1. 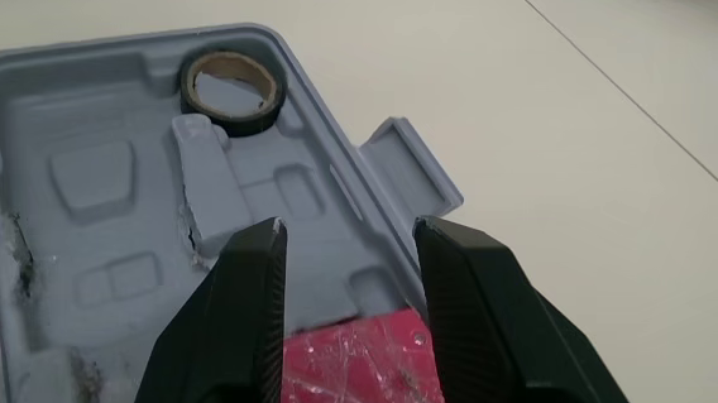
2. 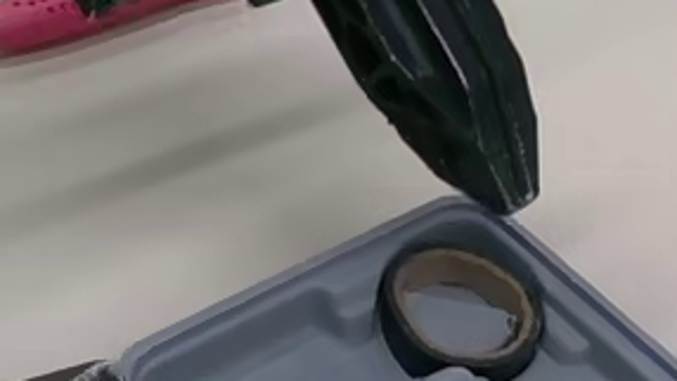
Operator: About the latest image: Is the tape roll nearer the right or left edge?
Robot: Right.
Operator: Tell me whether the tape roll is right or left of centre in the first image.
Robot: Left.
